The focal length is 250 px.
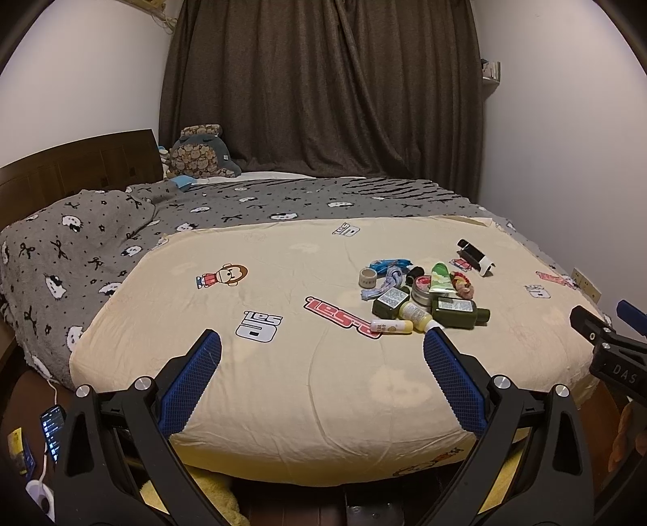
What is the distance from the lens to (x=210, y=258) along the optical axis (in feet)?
1.929

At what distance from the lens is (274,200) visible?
99.6 centimetres

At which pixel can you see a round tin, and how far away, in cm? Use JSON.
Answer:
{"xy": [424, 288], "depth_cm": 41.6}

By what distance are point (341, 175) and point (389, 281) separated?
4.297 ft

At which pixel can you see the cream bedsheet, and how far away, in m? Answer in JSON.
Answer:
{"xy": [283, 384], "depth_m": 0.288}

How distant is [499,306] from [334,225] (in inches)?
19.86

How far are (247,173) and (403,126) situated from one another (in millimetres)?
1191

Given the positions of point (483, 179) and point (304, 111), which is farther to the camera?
point (483, 179)

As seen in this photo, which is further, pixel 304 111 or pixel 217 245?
pixel 304 111

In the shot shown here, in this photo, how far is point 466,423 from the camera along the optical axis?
61mm

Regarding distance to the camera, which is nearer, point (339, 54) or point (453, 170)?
point (339, 54)

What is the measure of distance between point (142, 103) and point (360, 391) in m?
2.053

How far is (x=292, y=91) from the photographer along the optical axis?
56.67 inches

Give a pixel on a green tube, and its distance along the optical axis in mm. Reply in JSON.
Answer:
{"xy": [441, 277], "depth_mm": 433}

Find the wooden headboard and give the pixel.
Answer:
(81, 166)

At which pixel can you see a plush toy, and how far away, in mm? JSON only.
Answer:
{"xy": [202, 153], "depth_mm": 1493}

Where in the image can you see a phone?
(53, 433)

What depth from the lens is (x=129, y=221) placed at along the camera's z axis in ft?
2.450

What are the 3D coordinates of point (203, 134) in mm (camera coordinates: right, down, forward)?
(-875, -926, 1499)

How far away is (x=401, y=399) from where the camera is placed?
0.264m

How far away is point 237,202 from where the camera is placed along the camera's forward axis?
1.004 metres

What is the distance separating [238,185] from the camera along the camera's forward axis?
1.333 meters

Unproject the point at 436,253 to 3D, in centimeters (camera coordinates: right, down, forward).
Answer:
(29.1, -2.0, 59.2)
